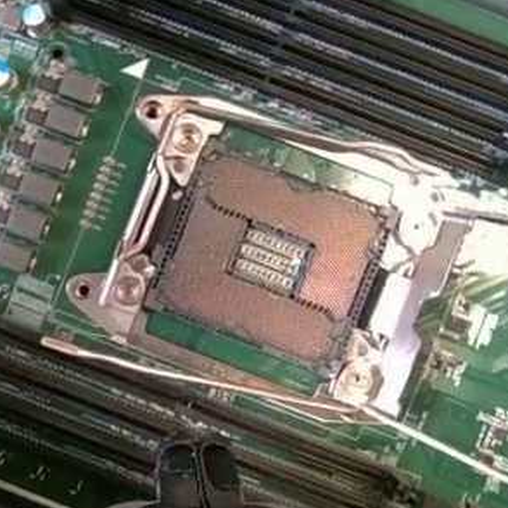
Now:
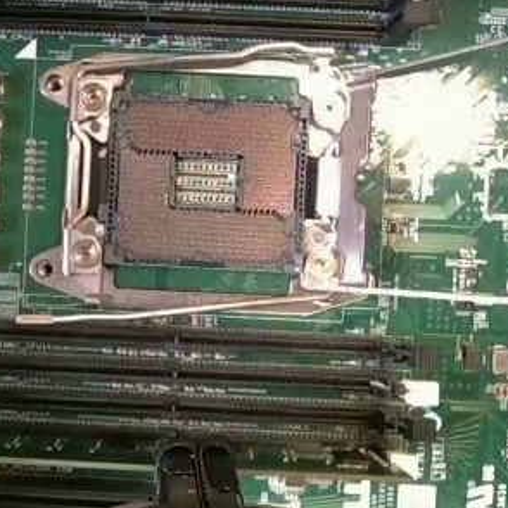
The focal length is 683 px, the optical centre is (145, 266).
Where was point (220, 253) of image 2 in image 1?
[261, 333]
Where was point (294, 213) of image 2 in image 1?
[347, 319]
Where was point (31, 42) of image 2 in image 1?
[143, 61]
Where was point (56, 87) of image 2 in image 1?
[152, 114]
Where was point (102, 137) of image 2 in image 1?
[183, 180]
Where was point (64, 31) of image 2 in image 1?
[179, 62]
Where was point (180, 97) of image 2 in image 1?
[272, 166]
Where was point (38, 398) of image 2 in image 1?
[34, 416]
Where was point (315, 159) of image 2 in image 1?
[385, 272]
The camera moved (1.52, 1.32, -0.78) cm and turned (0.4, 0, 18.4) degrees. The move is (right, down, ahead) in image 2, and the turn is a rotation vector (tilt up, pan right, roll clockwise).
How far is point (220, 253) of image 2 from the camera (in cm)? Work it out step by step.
In image 1: (261, 333)
Lens distortion: small
With the camera's turn undone = (261, 333) rotated by (-0.4, 0, -18.4) degrees = (277, 298)
Shift in x = 277 - 220 = 57 px
Pixels from centre = 277 - 145 = 132 px
Depth = (focal length × move right - pixels from centre × move ahead) / shift = (683 × 1.52 - 132 × (-0.78)) / 57 = (1038.16 - (-102.96)) / 57 = 1141.12 / 57 = 20.0 cm
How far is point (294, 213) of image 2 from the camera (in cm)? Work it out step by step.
In image 1: (347, 319)
Lens distortion: small
With the camera's turn undone = (347, 319) rotated by (-0.4, 0, -18.4) degrees = (354, 257)
Shift in x = 354 - 294 = 60 px
Pixels from centre = 354 - 145 = 209 px
Depth = (focal length × move right - pixels from centre × move ahead) / shift = (683 × 1.52 - 209 × (-0.78)) / 60 = (1038.16 - (-163.02)) / 60 = 1201.18 / 60 = 20.0 cm
